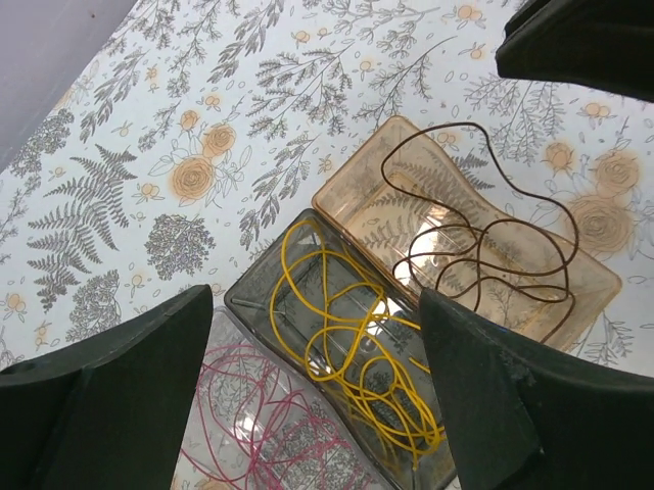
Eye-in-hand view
<question>Is the tray at (378, 216) down or up from the flowery cloth at (202, 128) as it appears in the image?</question>
<answer>Down.</answer>
<question>Relative to the gripper, is the tray at (378, 216) on the right? (yes/no)</question>
<answer>Yes.</answer>
<question>Would the flowery cloth at (202, 128) need to move right or left in this photo to end up aligned with the gripper?</question>
<answer>Right.</answer>
